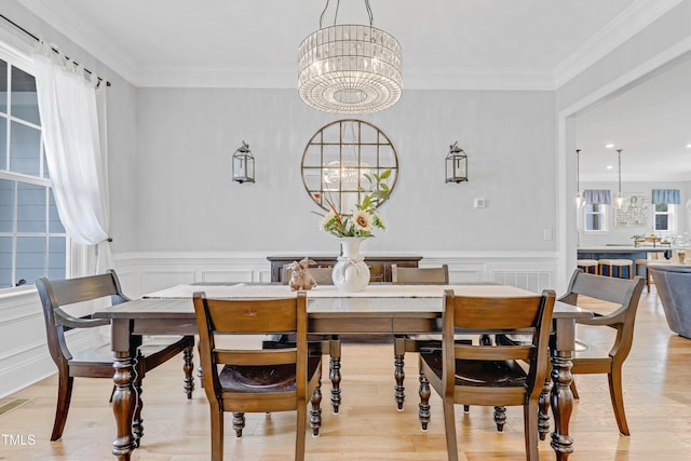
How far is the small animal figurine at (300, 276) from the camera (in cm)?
217.4
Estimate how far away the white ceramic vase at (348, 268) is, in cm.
218.0
